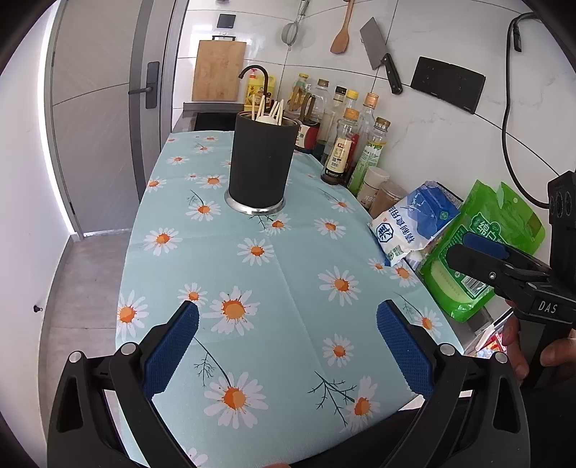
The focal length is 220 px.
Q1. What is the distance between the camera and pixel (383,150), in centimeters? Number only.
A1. 48.5

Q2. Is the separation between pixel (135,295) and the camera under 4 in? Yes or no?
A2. no

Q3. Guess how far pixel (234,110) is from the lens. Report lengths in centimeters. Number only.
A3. 104.5

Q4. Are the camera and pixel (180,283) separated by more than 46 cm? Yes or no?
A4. no

